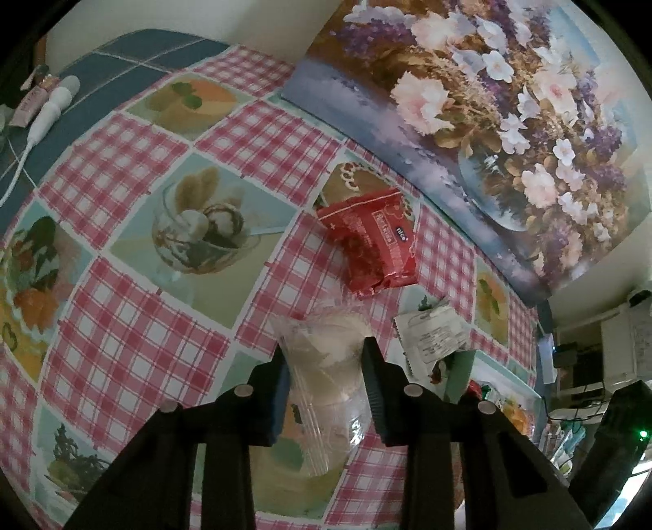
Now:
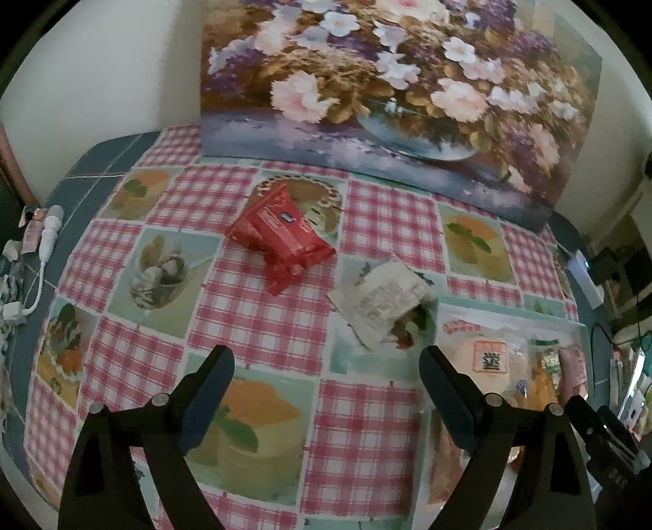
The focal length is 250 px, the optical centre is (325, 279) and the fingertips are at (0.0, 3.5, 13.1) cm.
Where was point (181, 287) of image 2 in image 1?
[236, 256]
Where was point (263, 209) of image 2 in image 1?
[378, 211]
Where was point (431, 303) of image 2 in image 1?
[466, 352]
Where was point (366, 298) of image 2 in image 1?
[428, 335]
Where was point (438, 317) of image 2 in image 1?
[472, 367]
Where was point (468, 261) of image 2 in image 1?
[485, 317]
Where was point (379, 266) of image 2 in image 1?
[441, 307]
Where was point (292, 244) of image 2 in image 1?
[398, 265]
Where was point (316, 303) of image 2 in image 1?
[383, 324]
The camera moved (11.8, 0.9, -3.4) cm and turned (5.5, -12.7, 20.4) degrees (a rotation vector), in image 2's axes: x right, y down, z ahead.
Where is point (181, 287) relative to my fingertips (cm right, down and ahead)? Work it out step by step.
Same point in image 1: (236, 256)
Lens distortion: too large to triangulate
Estimated depth ≈ 22.0 cm
Right of the camera ≈ -14.2 cm
Down from the camera ≈ 0.8 cm
Offset = (right, down, depth) - fingertips = (-14.2, 0.8, 22.0) - (0.0, 3.5, 13.1) = (-14.2, -2.7, 8.9) cm
Between the fingers? no
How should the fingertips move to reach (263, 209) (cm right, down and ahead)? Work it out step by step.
Same point in image 1: (378, 211)
Lens distortion: small
Corrected for the turn = (378, 211) rotated by (-5.5, 12.7, -20.4) degrees = (412, 208)
Disparity in x = 412 - 263 = 149 px
Pixels from centre = 412 - 325 = 87 px
Depth = (focal length · move right - pixels from centre · move ahead) / disparity = (250 · 11.8 - 87 · (-3.4)) / 149 = (2950 - (-295.8)) / 149 = 3245.8 / 149 = 21.8 cm
Right of the camera ≈ -5.7 cm
Down from the camera ≈ -6.5 cm
Offset = (right, down, depth) - fingertips = (-5.7, -6.5, 21.8) - (0.0, 3.5, 13.1) = (-5.7, -10.0, 8.7) cm
Between the fingers? no
